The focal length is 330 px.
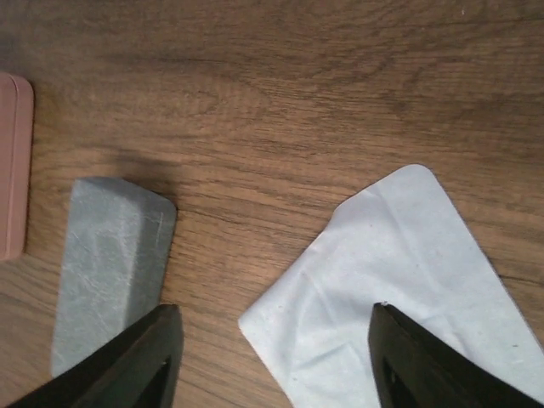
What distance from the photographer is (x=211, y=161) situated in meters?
0.212

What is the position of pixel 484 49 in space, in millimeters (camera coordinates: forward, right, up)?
(146, 95, 69)

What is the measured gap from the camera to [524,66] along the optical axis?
140 millimetres

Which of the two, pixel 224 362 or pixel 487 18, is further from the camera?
pixel 224 362

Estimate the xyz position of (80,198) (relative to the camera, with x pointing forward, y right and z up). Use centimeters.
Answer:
(21.6, -12.5, 0.4)

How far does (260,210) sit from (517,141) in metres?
0.131

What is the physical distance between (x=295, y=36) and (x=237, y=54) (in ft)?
0.122

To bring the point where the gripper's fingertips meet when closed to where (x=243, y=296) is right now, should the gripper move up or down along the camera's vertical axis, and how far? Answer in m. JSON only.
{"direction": "down", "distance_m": 0.025}

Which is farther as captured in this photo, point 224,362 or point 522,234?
point 224,362

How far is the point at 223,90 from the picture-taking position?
204 mm

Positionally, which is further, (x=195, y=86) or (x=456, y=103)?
(x=195, y=86)

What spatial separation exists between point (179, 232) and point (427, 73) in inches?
6.89

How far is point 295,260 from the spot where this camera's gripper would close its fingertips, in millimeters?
100

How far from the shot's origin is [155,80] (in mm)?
225

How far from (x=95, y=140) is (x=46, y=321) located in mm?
181

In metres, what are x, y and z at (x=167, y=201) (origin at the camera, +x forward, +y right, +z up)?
(0.221, -0.069, 0.002)

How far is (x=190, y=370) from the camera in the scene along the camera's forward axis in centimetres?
23.7

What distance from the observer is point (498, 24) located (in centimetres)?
14.3

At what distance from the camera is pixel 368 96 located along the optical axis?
0.168 metres

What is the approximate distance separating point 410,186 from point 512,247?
52 mm

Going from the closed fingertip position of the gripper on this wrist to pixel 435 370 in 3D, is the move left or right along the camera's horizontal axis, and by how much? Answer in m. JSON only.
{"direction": "right", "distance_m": 0.030}

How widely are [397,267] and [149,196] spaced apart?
0.154 m

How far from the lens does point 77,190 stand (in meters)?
0.217

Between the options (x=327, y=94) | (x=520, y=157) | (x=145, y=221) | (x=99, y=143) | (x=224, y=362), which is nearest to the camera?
(x=520, y=157)

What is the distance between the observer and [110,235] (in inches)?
8.18

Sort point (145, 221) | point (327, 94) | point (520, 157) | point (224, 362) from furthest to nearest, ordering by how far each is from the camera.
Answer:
point (224, 362) → point (145, 221) → point (327, 94) → point (520, 157)

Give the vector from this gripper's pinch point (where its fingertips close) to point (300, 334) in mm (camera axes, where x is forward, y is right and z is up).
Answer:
(100, 16, -43)
